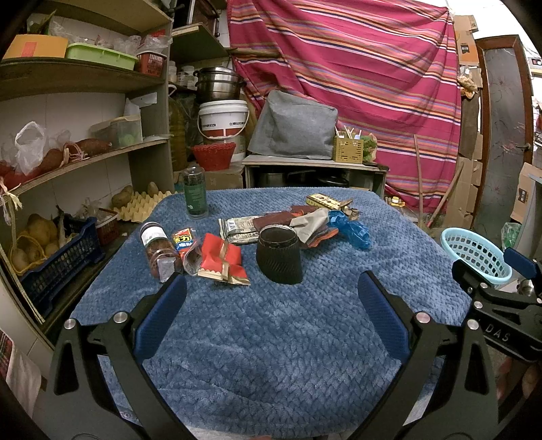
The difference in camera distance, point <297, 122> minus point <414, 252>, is 650 millimeters.
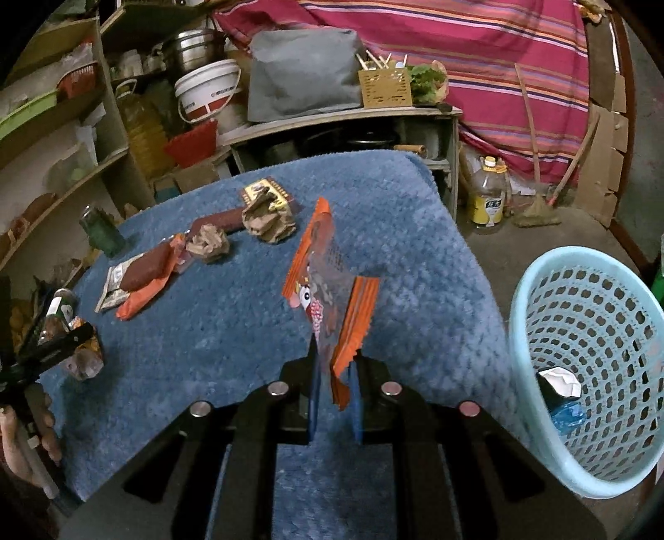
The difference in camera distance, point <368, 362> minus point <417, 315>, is -79 millimeters.
